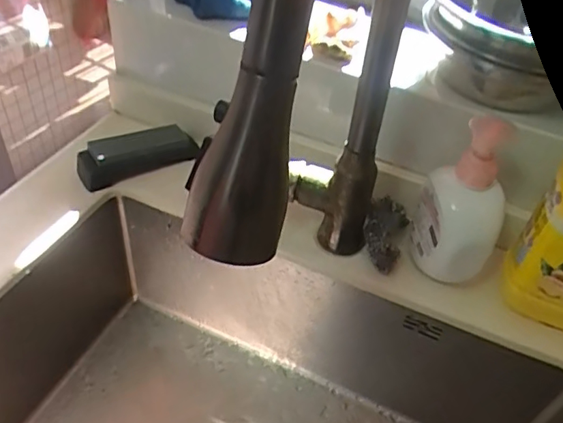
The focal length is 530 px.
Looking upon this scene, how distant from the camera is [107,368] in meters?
0.67

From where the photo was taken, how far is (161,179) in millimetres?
632

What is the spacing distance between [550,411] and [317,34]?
46.9cm

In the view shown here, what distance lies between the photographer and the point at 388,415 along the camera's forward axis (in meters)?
0.66

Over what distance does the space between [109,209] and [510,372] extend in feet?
1.71

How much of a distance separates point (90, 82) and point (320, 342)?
2.13 metres

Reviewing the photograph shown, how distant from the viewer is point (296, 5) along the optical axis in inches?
9.09

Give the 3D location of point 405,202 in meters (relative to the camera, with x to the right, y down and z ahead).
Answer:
(0.135, -0.010, 0.573)

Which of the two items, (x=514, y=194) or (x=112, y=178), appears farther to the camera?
(x=112, y=178)

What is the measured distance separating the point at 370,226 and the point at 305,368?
9.45 inches

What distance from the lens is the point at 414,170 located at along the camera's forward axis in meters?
0.61

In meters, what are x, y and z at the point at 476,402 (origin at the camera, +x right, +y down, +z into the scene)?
(0.250, 0.245, 0.675)

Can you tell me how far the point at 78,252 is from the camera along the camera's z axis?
624 millimetres

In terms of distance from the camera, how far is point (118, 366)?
0.67m

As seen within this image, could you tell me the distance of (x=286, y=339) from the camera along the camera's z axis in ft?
2.20

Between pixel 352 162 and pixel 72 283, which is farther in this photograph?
pixel 72 283

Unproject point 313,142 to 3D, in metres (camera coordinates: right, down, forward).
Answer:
(0.038, -0.083, 0.634)

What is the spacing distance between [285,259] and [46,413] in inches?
13.31

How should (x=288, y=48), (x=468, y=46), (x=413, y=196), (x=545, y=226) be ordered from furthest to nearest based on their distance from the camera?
1. (x=413, y=196)
2. (x=468, y=46)
3. (x=545, y=226)
4. (x=288, y=48)

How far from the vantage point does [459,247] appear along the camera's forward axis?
1.610 ft

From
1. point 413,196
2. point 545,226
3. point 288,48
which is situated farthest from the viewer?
point 413,196

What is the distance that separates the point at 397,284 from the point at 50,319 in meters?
0.42

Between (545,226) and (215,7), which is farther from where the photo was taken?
(215,7)
